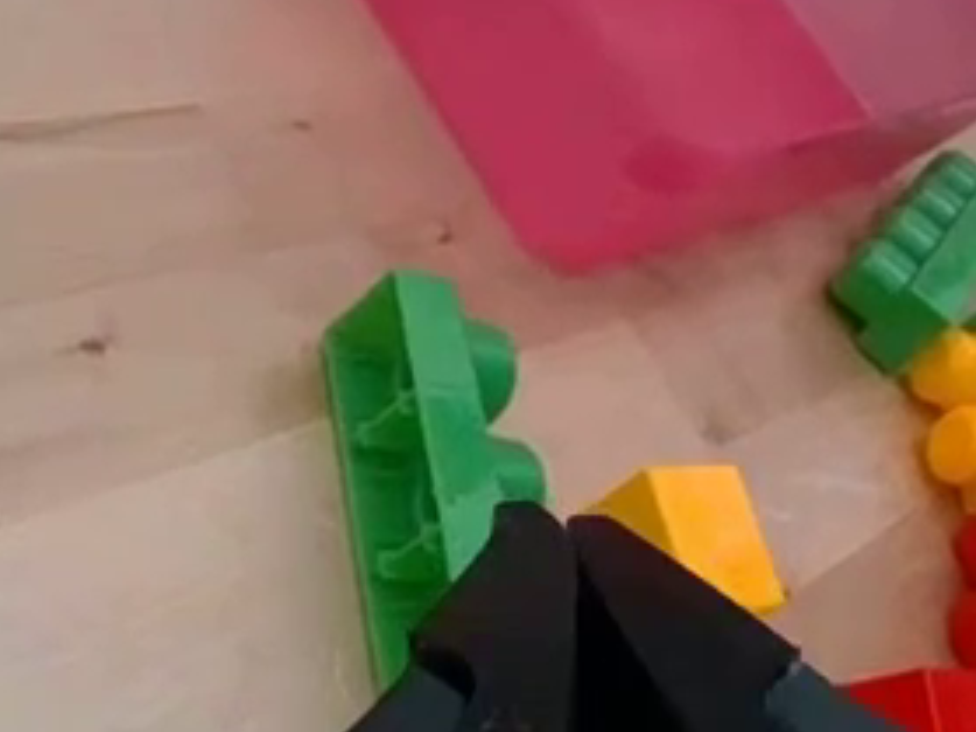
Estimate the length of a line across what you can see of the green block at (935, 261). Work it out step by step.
Actual span ≈ 4.0 cm
Endpoints: (882, 219), (975, 293)
Span in the image = √((975 − 882)² + (293 − 219)²) = 119 px
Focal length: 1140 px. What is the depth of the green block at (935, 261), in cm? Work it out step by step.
Depth = focal length × actual span / span in the image = 1140 × 4.0 / 119 = 38.3 cm
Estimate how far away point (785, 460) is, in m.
0.34
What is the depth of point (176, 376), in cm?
25.6
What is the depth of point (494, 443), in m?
0.26
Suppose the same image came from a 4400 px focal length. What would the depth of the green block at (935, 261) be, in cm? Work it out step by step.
Depth = focal length × actual span / span in the image = 4400 × 4.0 / 119 = 147.9 cm
